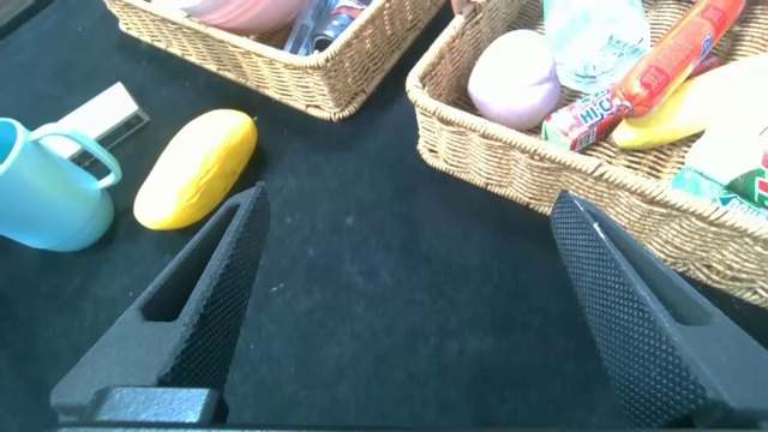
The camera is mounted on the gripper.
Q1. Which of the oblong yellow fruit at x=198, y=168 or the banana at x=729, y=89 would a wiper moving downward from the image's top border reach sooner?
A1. the banana

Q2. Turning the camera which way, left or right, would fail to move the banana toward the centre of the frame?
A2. left

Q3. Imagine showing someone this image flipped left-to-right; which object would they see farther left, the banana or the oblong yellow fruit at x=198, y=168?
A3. the banana

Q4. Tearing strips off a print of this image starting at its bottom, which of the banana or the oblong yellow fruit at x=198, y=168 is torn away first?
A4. the oblong yellow fruit

